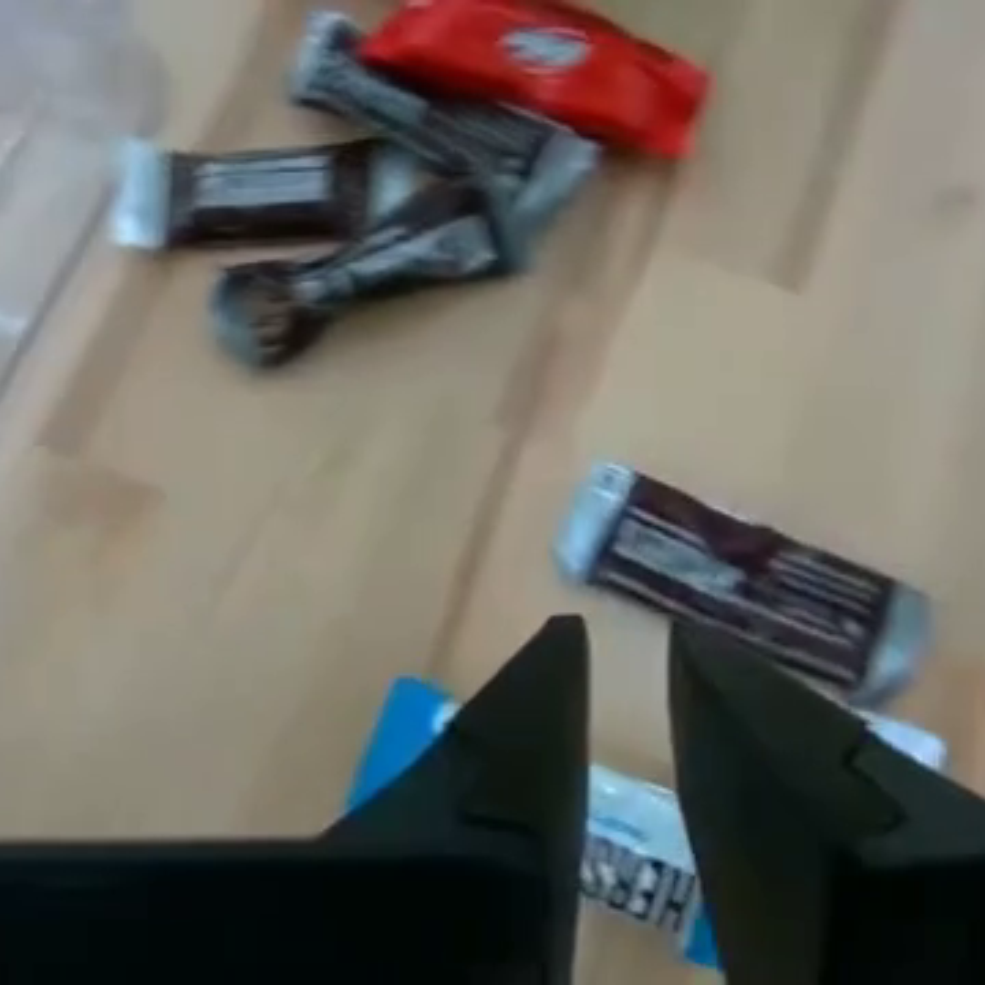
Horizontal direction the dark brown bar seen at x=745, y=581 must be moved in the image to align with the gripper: left.
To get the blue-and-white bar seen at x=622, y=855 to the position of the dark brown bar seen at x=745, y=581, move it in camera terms 3 cm right, 6 cm up and 1 cm forward.
